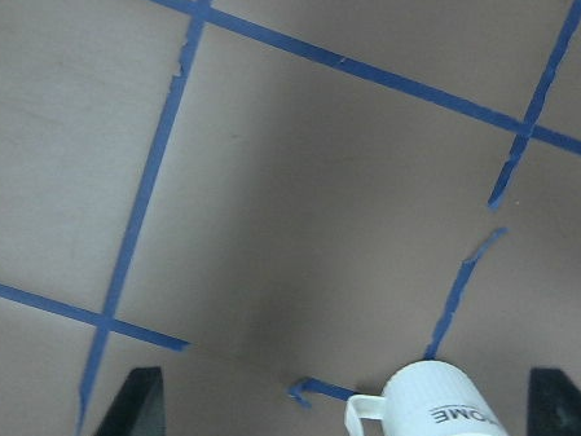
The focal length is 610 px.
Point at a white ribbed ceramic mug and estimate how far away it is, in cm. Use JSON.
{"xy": [441, 430], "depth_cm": 37.3}
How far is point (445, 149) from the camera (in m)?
0.431
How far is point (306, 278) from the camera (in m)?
0.452
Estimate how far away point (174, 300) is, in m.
0.449
